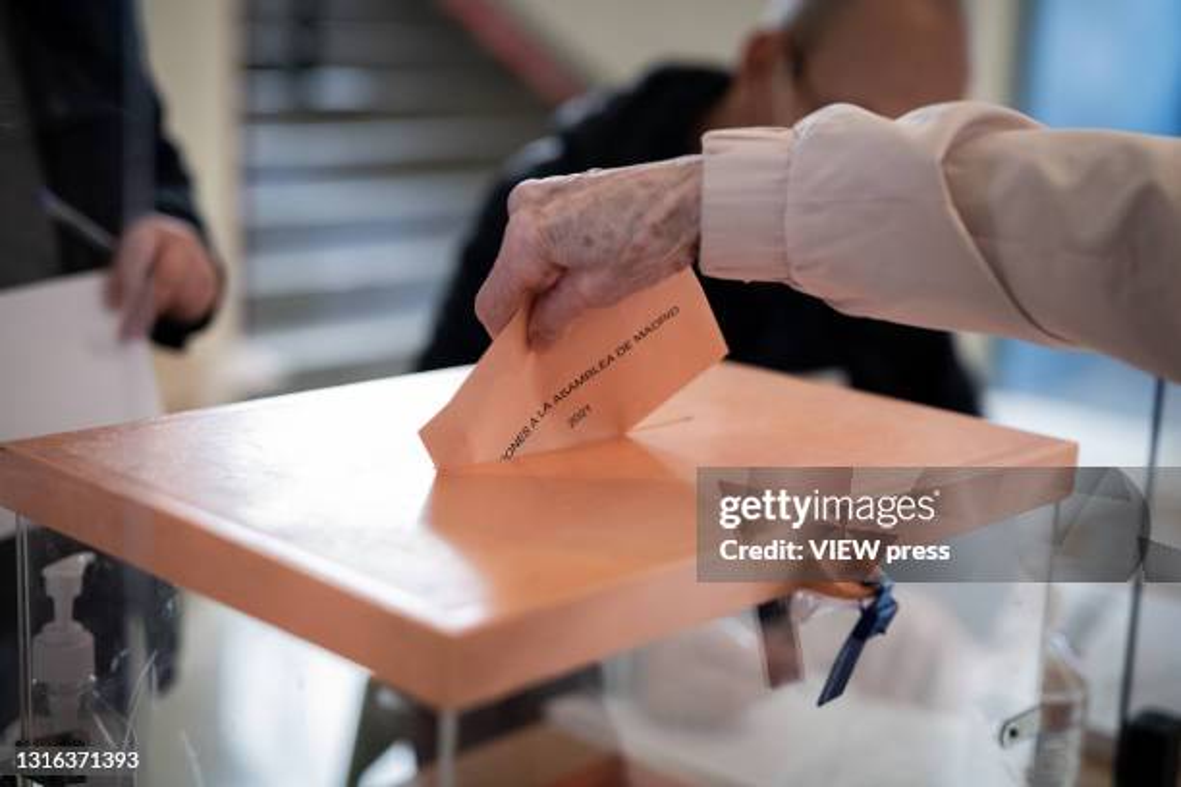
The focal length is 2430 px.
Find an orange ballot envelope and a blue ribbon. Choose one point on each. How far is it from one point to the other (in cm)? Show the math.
Orange ballot envelope: at (577, 379), depth ~ 140.0 cm
Blue ribbon: at (861, 635), depth ~ 137.4 cm
Offset across the image ~ 21.6 cm
Depth offset = 140.0 - 137.4 = 2.6 cm
Total distance = sqrt(offset across the image**2 + depth offset**2) = sqrt(21.6**2 + 2.6**2) = 21.8 cm
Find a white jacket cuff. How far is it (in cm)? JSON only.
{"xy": [745, 205], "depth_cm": 131.8}
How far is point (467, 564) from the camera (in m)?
1.186
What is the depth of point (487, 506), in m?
1.282
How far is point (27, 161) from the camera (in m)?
1.732
